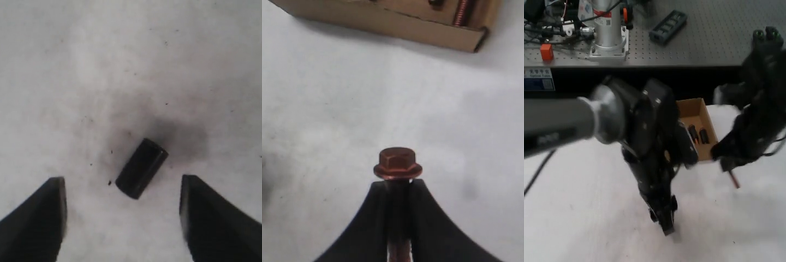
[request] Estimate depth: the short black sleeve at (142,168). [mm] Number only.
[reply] 154
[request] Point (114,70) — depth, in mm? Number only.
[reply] 164
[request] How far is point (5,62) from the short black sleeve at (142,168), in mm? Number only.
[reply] 109
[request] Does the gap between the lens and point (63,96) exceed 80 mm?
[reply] Yes
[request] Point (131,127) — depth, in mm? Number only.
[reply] 166
